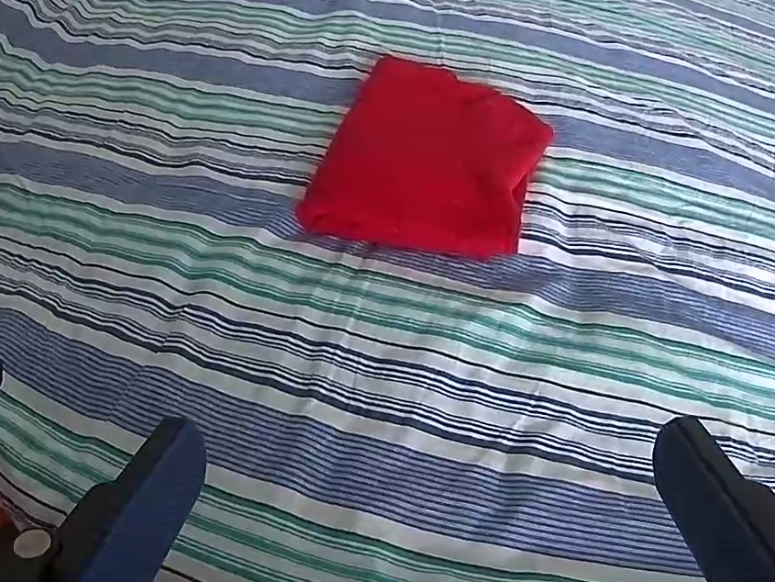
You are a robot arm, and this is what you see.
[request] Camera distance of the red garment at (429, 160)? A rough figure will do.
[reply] 48 cm.
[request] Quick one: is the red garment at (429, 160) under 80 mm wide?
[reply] No.
